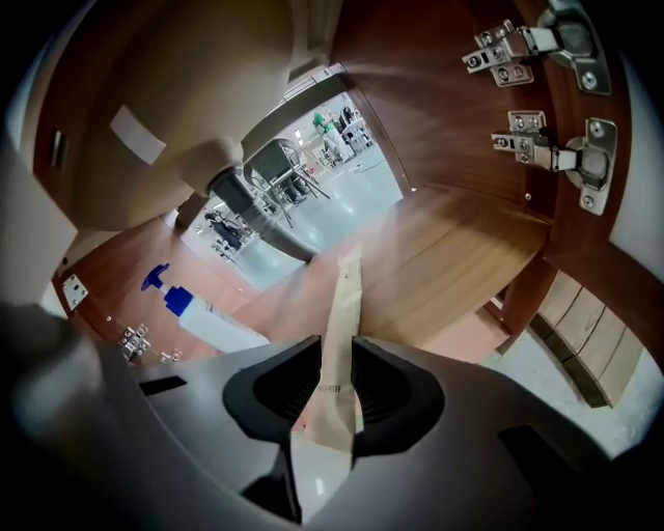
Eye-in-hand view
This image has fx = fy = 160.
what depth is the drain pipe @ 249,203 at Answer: 18.3 centimeters
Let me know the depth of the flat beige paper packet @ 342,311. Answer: 15.3 centimeters
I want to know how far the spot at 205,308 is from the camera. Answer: 13.3 centimeters
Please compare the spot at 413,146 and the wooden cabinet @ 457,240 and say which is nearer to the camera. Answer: the wooden cabinet @ 457,240
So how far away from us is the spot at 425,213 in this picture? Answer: 20.4 centimeters
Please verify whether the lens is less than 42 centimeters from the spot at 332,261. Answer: yes
